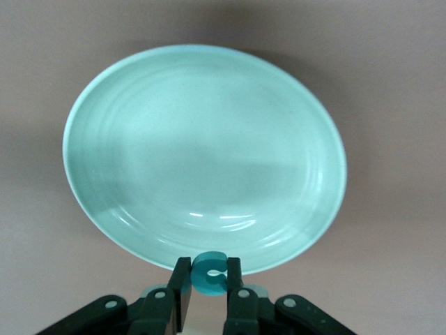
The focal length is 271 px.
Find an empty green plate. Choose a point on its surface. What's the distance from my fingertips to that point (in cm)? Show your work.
Where the fingertips would meet: at (208, 272), depth ~ 16.4 cm
Empty green plate: at (202, 154), depth ~ 20.6 cm
Forward = object depth - fingertip depth = 20.6 - 16.4 = 4.2 cm
Right of the fingertips ~ -0.7 cm
Down from the fingertips ~ -7.5 cm
Total distance = sqrt(forward**2 + right**2 + down**2) = sqrt(4.2**2 + (-0.7)**2 + (-7.5)**2) = 8.6 cm
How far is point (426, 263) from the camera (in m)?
0.260
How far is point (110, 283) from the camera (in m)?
0.320
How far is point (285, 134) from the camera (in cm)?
18.9
